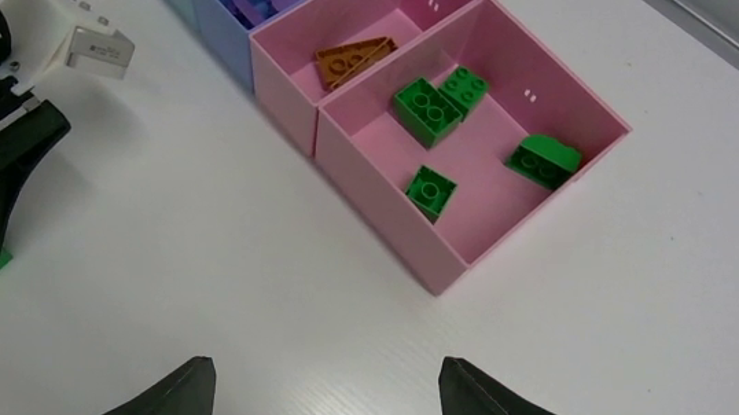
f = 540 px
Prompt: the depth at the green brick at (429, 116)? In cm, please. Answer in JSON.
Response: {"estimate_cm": 42.2}

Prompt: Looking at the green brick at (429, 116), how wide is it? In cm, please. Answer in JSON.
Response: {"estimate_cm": 5.3}

